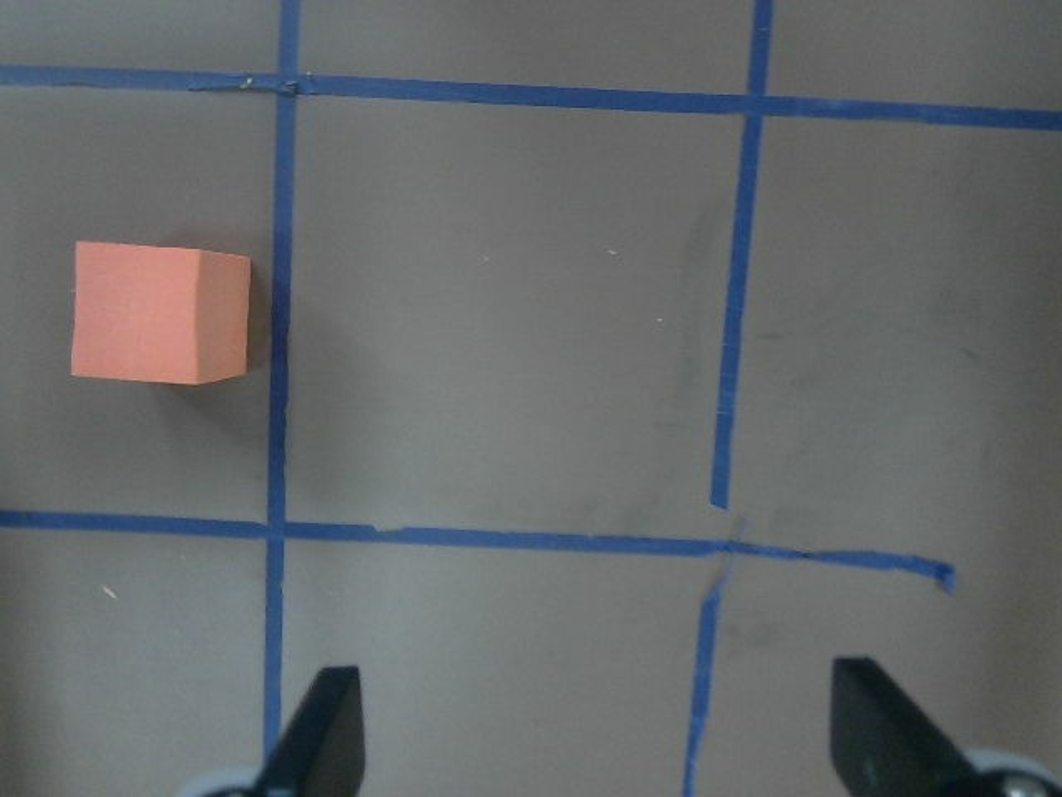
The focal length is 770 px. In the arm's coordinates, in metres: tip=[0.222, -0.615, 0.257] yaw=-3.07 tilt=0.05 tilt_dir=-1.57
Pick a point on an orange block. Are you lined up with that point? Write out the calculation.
Orange block: pixel (160, 311)
Going straight down, the gripper lands at: (559, 478)
Gap right in the picture ~ -0.182 m
Gap up in the picture ~ 0.093 m
Picture right, in the arm's axes = (cos(yaw), sin(yaw)) = (cos(-3.07), sin(-3.07)) = (-0.997, -0.072)
Picture up, in the arm's axes = (-sin(yaw), cos(yaw)) = (0.072, -0.997)
Move = gap right * picture right + gap up * picture up = -0.182 * (-0.997, -0.072) + 0.093 * (0.072, -0.997) = (0.188, -0.080) m
New position = tip + move = (0.222, -0.615) + (0.188, -0.080) = (0.410, -0.695) m
Distance to move = sqrt(0.188**2 + (-0.080)**2) = 0.204 m
Lined up (within 0.02 m)? 0.204 >= 0.02, so no
